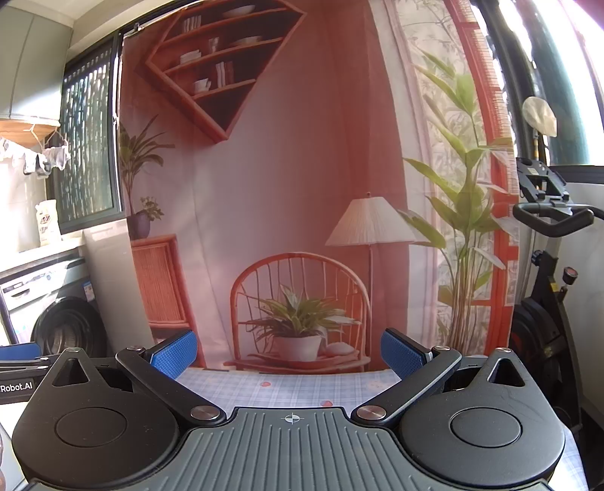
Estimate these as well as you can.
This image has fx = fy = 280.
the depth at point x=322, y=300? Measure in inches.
Close to 31 in.

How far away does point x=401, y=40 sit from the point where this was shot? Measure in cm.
Approximately 56 cm.

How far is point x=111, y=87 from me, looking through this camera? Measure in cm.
Somewhere near 119 cm.

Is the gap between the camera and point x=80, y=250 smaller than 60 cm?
no

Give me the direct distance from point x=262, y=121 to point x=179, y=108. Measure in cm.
Somewhere around 27 cm.

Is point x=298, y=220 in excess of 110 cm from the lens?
no

